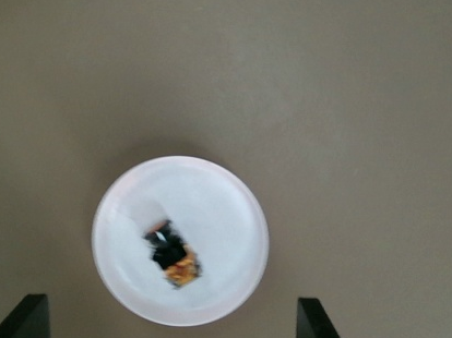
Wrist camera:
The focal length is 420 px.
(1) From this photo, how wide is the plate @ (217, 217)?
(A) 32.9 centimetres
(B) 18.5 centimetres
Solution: (B)
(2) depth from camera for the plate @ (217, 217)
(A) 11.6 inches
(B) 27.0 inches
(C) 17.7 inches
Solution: (C)
